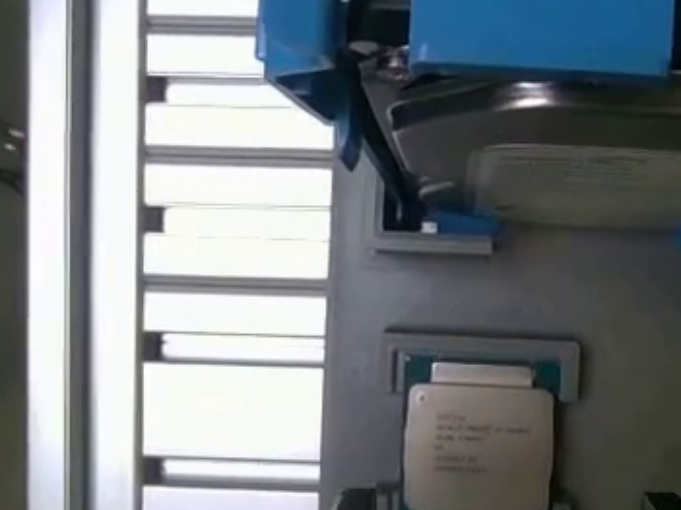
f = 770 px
The vector from the spot at <619, 72> to the cpu @ <480, 443> has a length of 0.16 metres.
Comparing the cpu @ <480, 443> and the spot at <619, 72>, the more distant object is the cpu @ <480, 443>.
From where the picture was taken, the spot at <662, 476> is about 0.22 metres away.
